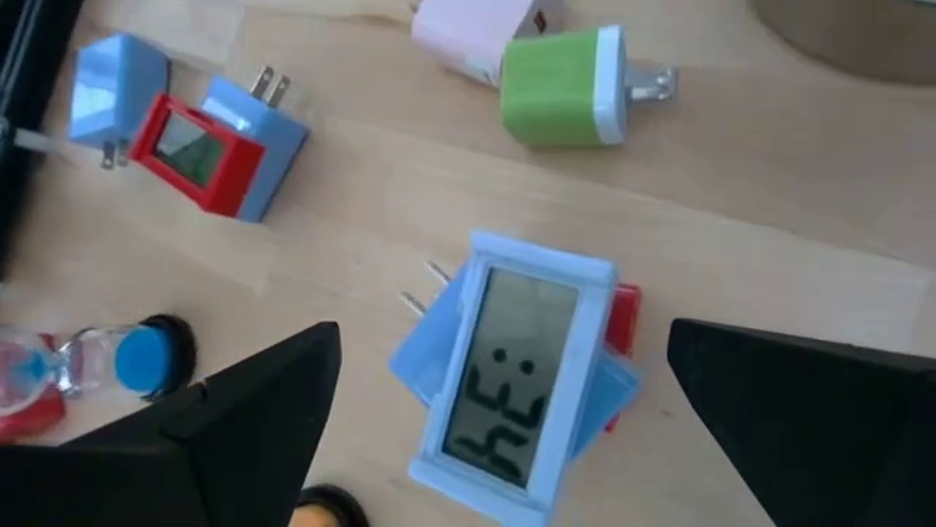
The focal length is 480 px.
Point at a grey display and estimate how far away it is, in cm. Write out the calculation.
Location: (515, 375)
Edges: (484, 468), (535, 280)
Size in the image = sqrt((535 - 484)^2 + (468 - 280)^2) = 195 px
Physical size: about 4.6 cm
Depth = focal length * physical size / size in the image = 480 * 4.6 / 195 = 11.3 cm
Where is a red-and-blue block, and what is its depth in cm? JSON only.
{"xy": [190, 139], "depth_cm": 20.7}
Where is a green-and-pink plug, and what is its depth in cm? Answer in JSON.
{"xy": [563, 79], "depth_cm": 15.1}
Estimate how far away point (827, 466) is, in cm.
6.8
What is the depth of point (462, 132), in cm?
19.9
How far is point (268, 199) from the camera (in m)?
0.23
